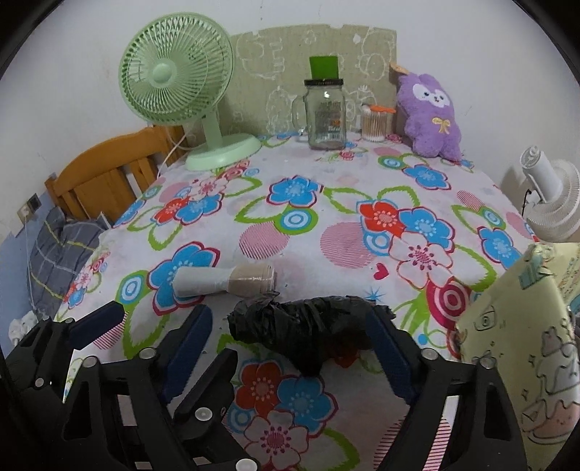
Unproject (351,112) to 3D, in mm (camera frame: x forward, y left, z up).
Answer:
(447, -151, 325)

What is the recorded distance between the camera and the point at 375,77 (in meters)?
0.373

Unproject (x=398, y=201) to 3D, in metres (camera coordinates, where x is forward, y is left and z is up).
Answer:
(0.254, -0.140, 0.059)

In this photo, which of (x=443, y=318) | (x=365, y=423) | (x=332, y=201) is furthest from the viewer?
(x=332, y=201)

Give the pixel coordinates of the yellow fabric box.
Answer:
(526, 348)

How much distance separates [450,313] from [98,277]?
0.401 meters

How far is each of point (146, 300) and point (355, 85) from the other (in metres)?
0.561

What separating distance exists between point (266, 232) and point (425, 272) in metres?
0.166

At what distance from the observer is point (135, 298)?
0.632 ft

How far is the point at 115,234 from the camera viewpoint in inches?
11.30

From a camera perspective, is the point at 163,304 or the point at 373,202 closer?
the point at 163,304

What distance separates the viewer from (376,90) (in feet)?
1.296

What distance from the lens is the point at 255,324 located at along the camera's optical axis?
0.389 feet

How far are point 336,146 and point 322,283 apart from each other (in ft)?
0.989

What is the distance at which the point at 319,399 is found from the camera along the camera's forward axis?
11.9 cm

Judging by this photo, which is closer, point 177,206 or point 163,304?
point 163,304

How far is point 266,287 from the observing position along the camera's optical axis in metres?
0.173

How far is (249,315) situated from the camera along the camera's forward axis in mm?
121
